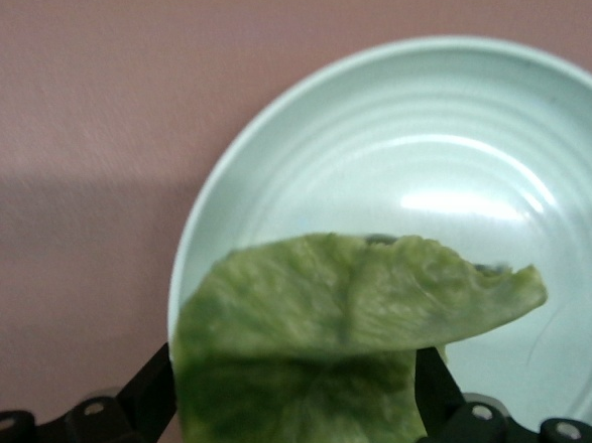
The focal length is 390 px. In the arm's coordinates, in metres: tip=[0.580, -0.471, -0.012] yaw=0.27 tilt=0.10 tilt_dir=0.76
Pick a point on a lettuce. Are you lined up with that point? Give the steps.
Lettuce: pixel (332, 352)
Spot straight below the gripper: (301, 364)
Gap right in the image ≈ 0.012 m
Gap up in the image ≈ 0.009 m
Image right, in the arm's axes = (cos(yaw), sin(yaw)) = (cos(0.27), sin(0.27)) = (0.964, 0.267)
Image up, in the arm's axes = (-sin(yaw), cos(yaw)) = (-0.267, 0.964)
Move = gap right × image right + gap up × image up = 0.012 × (0.964, 0.267) + 0.009 × (-0.267, 0.964) = (0.009, 0.012) m
Target = tip + move = (0.580, -0.471) + (0.009, 0.012) = (0.589, -0.459) m
Length of the move = √(0.009² + 0.012²) = 0.015 m
Lined up (within 0.02 m)? 0.015 < 0.02, so yes
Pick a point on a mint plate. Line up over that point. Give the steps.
Mint plate: pixel (484, 142)
Spot straight below the gripper: (301, 364)
Gap right in the image ≈ 0.078 m
Gap up in the image ≈ 0.091 m
Image right, in the arm's axes = (cos(yaw), sin(yaw)) = (cos(0.27), sin(0.27)) = (0.964, 0.267)
Image up, in the arm's axes = (-sin(yaw), cos(yaw)) = (-0.267, 0.964)
Move = gap right × image right + gap up × image up = 0.078 × (0.964, 0.267) + 0.091 × (-0.267, 0.964) = (0.051, 0.109) m
Target = tip + move = (0.580, -0.471) + (0.051, 0.109) = (0.631, -0.362) m
Length of the move = √(0.051² + 0.109²) = 0.120 m
Lined up before moving (within 0.02 m)? 0.120 ≥ 0.02, so no
